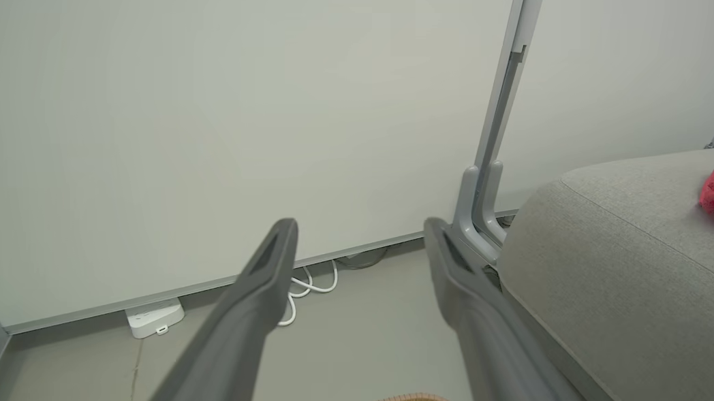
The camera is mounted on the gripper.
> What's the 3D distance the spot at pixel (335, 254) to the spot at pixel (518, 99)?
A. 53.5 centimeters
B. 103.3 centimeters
A
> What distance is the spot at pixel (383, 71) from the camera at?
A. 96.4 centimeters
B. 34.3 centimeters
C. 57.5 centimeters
C
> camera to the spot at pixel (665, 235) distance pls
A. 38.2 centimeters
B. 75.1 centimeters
A
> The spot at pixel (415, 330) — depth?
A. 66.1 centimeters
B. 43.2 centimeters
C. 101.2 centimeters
A
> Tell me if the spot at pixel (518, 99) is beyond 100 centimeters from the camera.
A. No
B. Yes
A
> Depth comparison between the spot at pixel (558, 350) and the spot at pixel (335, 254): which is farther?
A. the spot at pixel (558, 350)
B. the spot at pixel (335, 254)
B
